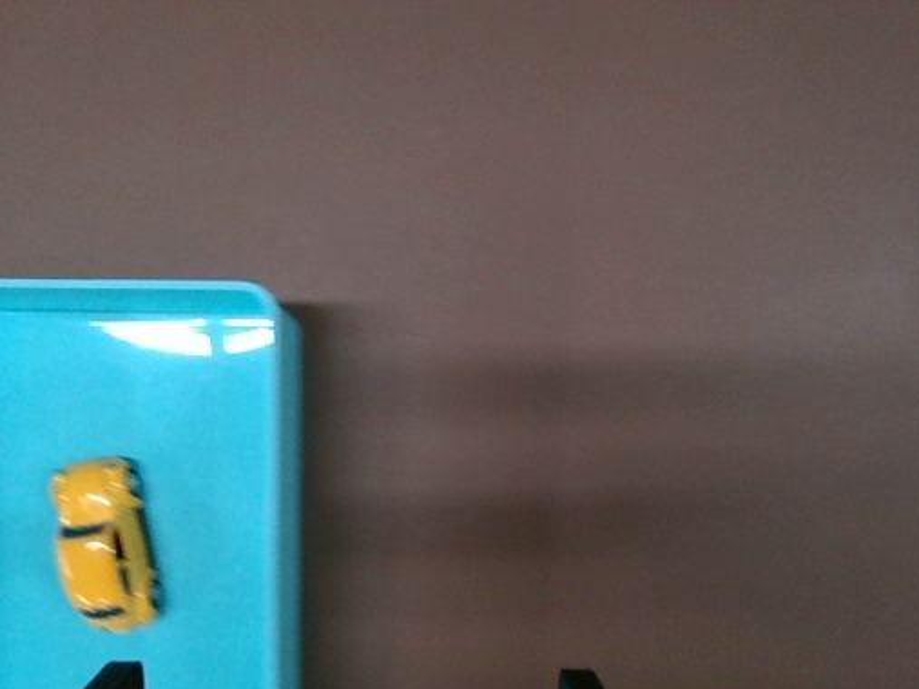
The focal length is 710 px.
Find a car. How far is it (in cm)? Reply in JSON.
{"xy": [106, 546], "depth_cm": 39.8}
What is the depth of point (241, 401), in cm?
42.0
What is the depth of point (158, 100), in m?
0.40
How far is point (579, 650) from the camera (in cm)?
42.9
